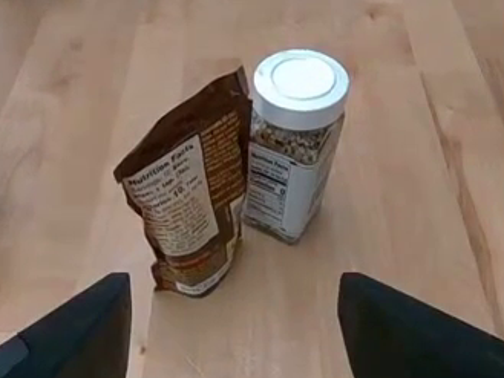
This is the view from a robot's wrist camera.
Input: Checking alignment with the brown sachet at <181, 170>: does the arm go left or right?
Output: Left
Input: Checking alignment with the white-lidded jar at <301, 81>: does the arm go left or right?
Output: Right
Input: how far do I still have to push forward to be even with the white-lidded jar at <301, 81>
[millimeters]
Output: 141 millimeters
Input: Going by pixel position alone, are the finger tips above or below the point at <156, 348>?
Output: Above
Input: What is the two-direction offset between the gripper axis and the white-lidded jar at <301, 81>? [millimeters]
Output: Right 42 millimeters and up 36 millimeters
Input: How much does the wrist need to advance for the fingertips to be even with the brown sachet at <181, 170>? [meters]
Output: 0.118 meters
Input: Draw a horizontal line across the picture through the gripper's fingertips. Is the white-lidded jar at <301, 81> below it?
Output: No
